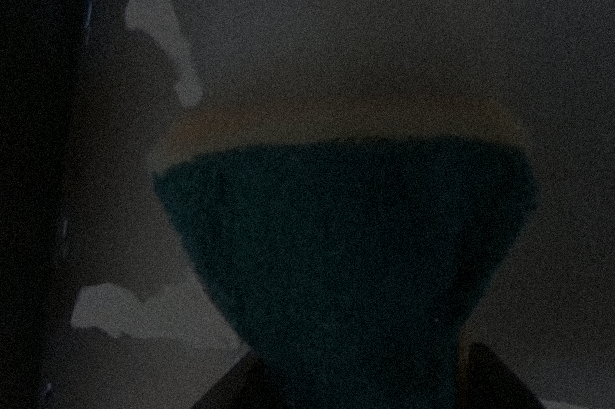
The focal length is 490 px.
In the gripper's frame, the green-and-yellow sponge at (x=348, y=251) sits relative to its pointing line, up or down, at 3.5 centimetres up.
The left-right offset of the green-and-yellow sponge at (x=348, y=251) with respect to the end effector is 0.2 centimetres left.
